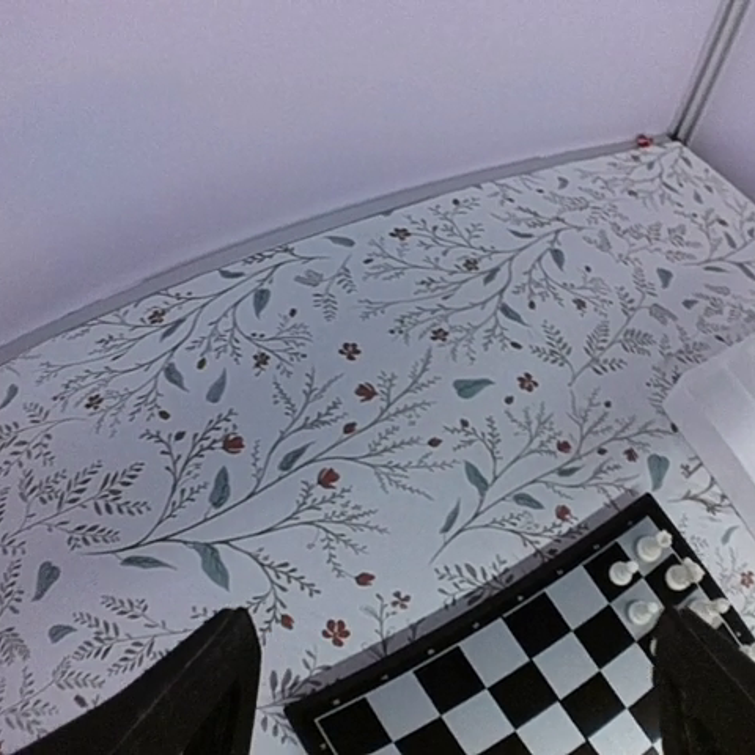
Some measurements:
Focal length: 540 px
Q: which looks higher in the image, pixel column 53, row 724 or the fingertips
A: the fingertips
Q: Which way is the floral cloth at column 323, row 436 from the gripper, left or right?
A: left
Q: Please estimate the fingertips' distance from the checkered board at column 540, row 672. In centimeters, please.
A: about 23.6cm
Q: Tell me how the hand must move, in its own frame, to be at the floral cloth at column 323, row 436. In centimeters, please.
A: 9.4cm left, 11.5cm down, 25.3cm forward
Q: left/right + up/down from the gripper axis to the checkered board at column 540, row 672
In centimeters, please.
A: 5.1cm right, 19.8cm down
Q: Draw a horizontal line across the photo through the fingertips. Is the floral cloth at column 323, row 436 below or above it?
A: above
